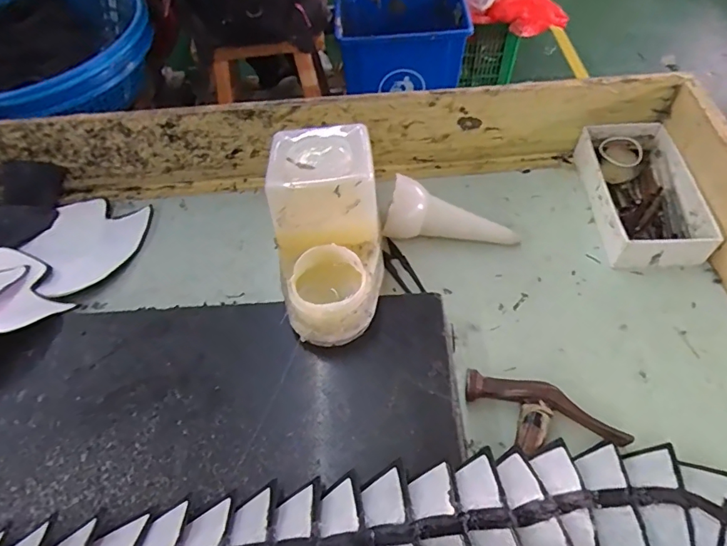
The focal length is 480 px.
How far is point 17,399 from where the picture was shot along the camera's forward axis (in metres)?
0.443

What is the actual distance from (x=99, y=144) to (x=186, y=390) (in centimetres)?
33.2

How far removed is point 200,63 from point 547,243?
1094 millimetres

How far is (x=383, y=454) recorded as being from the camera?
403mm

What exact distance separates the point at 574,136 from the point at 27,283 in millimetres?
648

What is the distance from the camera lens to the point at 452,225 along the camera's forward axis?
21.56 inches

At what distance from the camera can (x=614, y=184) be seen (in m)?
0.571

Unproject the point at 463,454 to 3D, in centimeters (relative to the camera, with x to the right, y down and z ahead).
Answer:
(8.4, 15.3, 40.6)

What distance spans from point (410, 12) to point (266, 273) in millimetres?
1105

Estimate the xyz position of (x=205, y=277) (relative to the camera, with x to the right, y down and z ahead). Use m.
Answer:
(-0.183, 0.005, 0.556)

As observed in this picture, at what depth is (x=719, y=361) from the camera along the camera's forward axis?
0.458 metres

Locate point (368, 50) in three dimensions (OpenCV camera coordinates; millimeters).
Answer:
(13, -597, 1291)

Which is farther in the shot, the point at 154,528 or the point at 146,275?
the point at 146,275

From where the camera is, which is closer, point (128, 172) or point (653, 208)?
point (653, 208)

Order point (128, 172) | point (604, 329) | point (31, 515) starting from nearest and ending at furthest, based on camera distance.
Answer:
point (31, 515), point (604, 329), point (128, 172)

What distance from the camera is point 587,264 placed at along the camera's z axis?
0.532 m

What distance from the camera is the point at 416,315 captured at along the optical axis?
0.473 m

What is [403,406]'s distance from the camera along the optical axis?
42.6 cm

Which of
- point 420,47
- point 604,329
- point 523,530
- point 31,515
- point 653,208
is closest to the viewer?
point 523,530

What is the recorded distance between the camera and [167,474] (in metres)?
0.401

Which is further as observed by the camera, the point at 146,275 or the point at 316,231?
the point at 146,275

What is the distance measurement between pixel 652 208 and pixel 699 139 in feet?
0.272

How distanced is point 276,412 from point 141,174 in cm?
38.5
